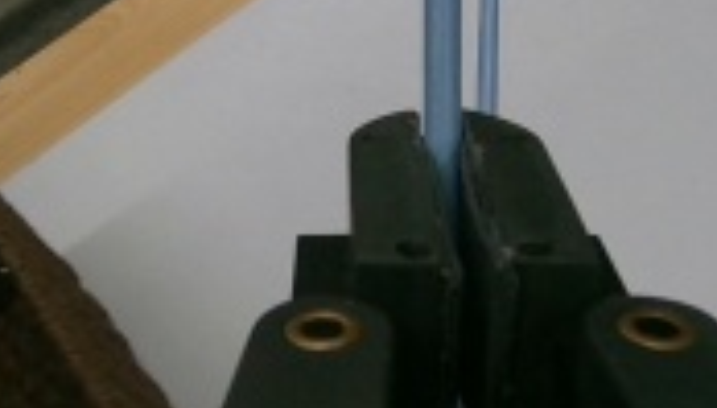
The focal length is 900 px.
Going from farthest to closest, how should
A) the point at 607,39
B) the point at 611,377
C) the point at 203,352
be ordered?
the point at 607,39
the point at 203,352
the point at 611,377

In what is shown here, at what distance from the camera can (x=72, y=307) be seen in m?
0.334

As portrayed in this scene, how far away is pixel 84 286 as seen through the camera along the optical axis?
1.418ft

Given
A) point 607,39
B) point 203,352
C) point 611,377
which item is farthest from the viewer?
point 607,39

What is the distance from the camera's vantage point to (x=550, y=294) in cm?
8.0

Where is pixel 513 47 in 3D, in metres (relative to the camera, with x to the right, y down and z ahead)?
(0.079, -0.081, 0.456)

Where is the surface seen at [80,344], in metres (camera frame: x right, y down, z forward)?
(-0.088, 0.044, 0.284)

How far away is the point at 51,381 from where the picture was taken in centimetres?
40.5

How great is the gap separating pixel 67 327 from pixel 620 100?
0.898 feet

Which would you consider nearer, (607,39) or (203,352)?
(203,352)

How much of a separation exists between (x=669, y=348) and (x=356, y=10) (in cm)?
43.9

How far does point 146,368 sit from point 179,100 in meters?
0.152

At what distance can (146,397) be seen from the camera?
33.2cm

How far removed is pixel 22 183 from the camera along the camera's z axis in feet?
1.559

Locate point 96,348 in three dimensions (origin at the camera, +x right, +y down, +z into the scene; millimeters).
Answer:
(-92, 50, 317)

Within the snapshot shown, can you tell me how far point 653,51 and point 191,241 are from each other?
244mm

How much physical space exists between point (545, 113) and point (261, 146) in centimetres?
14.3

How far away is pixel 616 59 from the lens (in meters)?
0.439

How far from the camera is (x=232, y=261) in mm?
424

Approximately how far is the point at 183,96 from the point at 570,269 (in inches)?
16.75

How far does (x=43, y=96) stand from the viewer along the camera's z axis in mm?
529
